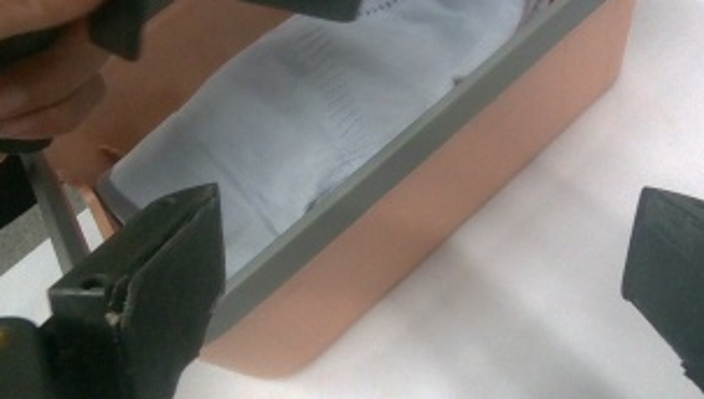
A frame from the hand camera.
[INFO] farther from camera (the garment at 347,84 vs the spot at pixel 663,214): the garment at 347,84
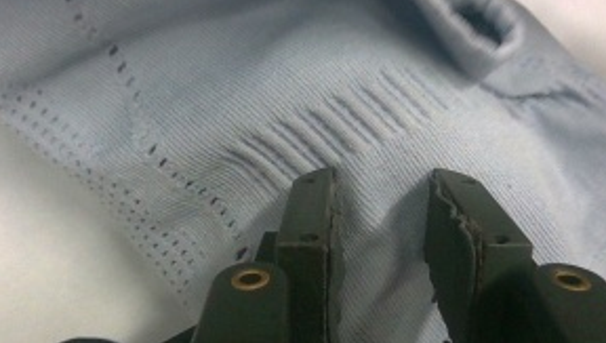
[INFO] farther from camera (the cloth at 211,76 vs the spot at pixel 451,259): the cloth at 211,76
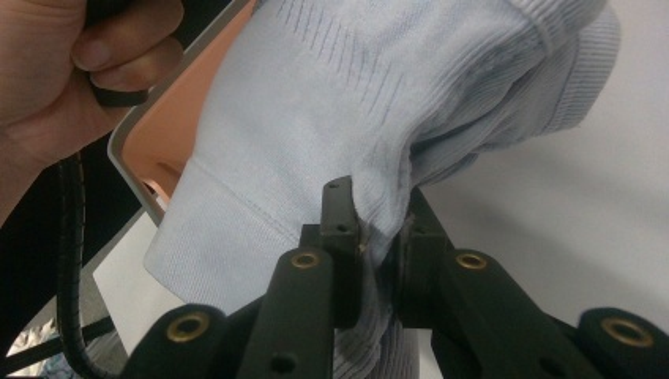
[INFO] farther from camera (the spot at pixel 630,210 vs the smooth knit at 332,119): the spot at pixel 630,210
